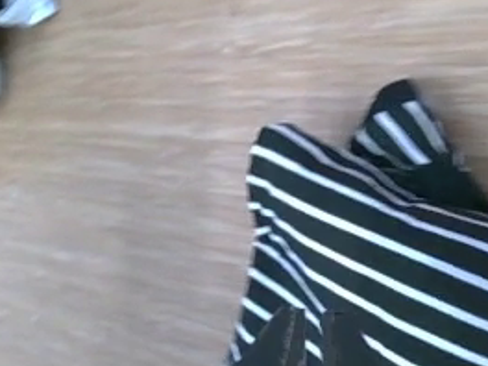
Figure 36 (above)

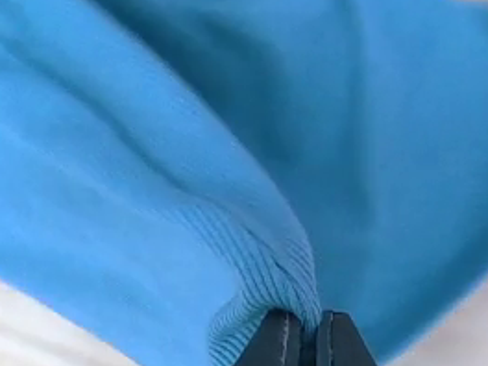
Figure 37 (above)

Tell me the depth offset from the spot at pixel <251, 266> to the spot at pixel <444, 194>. Approximately 10.4 cm
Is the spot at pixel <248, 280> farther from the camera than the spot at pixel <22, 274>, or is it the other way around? The spot at pixel <22, 274>
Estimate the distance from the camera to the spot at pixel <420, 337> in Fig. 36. Approximately 21.1 cm
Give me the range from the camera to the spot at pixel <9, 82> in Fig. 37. Approximately 23.6 cm
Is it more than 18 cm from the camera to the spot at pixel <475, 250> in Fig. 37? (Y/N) Y
